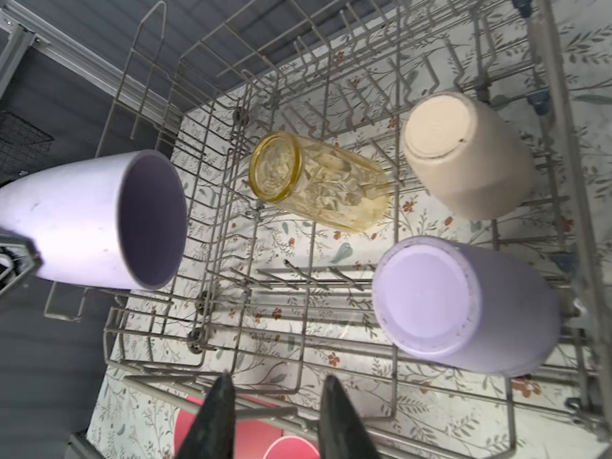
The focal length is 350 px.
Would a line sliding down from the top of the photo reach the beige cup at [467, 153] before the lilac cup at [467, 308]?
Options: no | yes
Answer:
yes
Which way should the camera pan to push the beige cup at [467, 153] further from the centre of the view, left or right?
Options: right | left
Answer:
left
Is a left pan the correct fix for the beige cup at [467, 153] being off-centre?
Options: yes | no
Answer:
no
